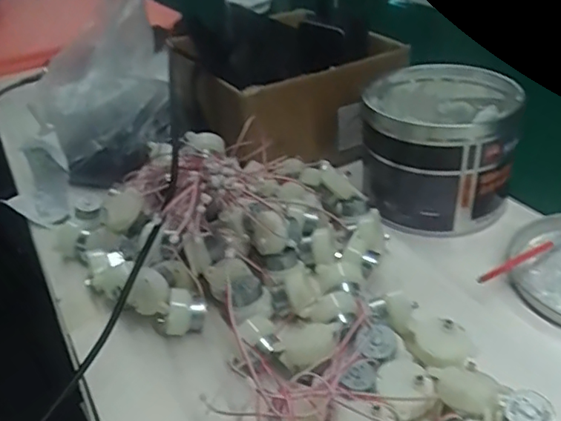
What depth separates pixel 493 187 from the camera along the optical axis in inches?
17.51

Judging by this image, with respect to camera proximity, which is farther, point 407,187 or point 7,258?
point 7,258

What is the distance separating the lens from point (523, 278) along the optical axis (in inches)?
16.03

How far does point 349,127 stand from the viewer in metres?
0.544

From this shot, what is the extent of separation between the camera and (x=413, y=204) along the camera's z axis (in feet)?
1.514

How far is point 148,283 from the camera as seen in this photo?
380 mm

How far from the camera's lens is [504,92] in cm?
45.4

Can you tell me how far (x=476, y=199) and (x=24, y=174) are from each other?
0.468 metres

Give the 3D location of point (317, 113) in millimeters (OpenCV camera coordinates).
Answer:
(36, -94, 530)

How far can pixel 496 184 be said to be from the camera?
0.444 metres

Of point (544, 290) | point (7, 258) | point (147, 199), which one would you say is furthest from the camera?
point (7, 258)

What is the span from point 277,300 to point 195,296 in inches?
2.30

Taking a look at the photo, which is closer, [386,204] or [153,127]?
[386,204]

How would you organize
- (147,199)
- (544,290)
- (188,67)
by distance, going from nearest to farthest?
(544,290) → (147,199) → (188,67)

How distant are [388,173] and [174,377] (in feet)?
0.775

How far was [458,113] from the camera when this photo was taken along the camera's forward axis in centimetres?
52.6

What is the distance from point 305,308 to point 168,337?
0.329ft

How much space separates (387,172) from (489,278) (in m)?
0.123

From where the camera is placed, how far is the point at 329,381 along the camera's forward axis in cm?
30.1

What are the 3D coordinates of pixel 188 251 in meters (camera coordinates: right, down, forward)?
(-0.067, 0.030, 0.403)

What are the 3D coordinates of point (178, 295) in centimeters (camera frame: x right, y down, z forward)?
(-7.1, 5.9, 38.4)

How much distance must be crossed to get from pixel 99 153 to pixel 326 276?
0.286 meters

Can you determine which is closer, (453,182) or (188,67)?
(453,182)
